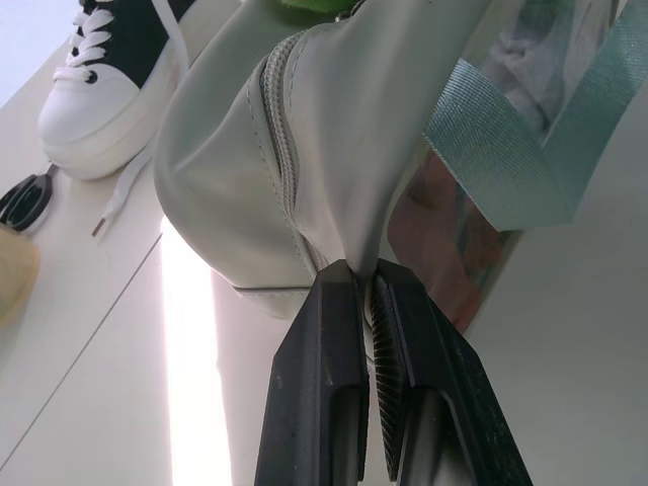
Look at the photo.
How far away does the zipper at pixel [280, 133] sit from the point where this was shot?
The zipper at pixel [280, 133] sits about 0.101 metres away.

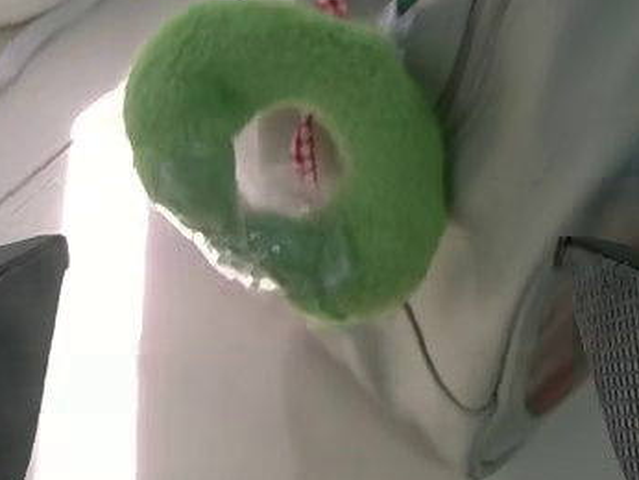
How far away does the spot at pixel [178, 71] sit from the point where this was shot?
The spot at pixel [178, 71] sits about 0.133 metres away.

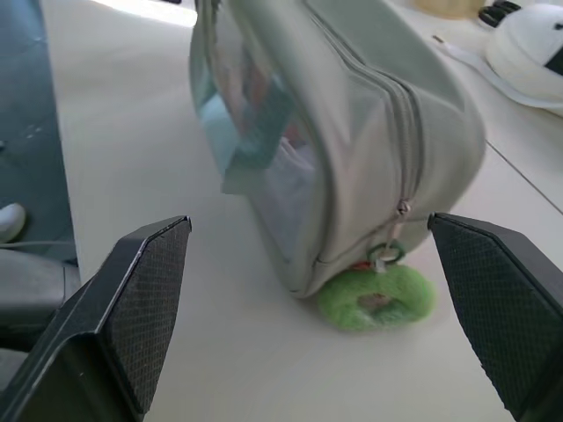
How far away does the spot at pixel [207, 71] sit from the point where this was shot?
The spot at pixel [207, 71] sits about 0.251 metres away.

